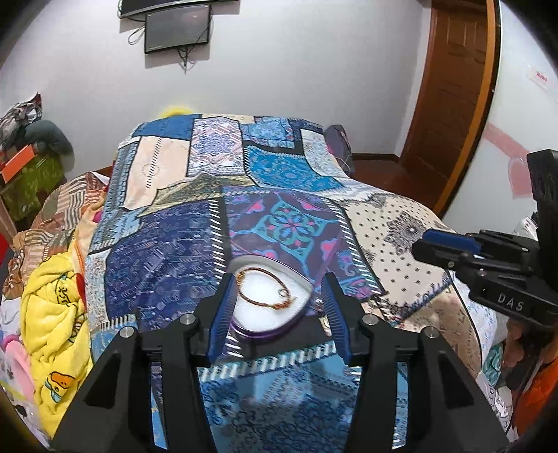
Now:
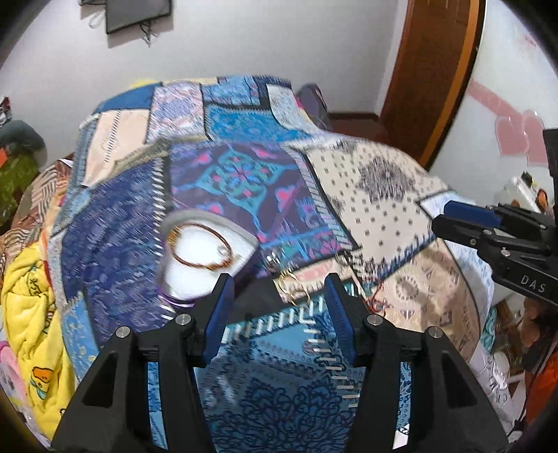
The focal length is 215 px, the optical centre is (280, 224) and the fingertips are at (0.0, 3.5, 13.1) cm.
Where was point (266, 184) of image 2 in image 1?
[313, 236]
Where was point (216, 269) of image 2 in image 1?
[279, 308]
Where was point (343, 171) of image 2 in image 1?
[374, 226]
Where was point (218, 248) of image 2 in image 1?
[279, 291]
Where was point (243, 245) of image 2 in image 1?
[297, 289]
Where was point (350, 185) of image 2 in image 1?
[380, 239]
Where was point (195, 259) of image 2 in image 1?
[259, 298]
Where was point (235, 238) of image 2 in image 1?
[290, 283]
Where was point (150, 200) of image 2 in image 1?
[209, 240]
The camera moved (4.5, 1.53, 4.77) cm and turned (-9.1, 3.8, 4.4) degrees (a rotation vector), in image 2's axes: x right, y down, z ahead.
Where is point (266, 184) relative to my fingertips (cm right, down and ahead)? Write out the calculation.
Same point in image 1: (313, 236)
Lens distortion: small
Corrected for the turn = (313, 236) rotated by (9.1, -3.8, -4.4) degrees = (298, 200)
Shift in x = 298 − 266 = 32 px
Pixels from centre = 298 − 280 = 18 px
Depth = (focal length × move right − pixels from centre × move ahead) / shift = (215 × 4.5 − 18 × 4.77) / 32 = (967.5 − 85.86) / 32 = 881.64 / 32 = 27.6 cm
Right of the camera ≈ -1.8 cm
Down from the camera ≈ -5.3 cm
Offset = (right, down, depth) − fingertips = (-1.8, -5.3, 27.6) − (0.0, 3.5, 13.1) = (-1.8, -8.8, 14.5) cm
Is that point where the fingertips would close? no
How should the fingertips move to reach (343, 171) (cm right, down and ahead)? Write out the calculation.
Same point in image 1: (374, 226)
Lens distortion: too large to triangulate
Depth by eye ≈ 32.7 cm
Right of the camera ≈ 10.1 cm
Down from the camera ≈ -8.5 cm
Offset = (right, down, depth) − fingertips = (10.1, -8.5, 32.7) − (0.0, 3.5, 13.1) = (10.1, -12.0, 19.6) cm
Is that point where the fingertips would close? no
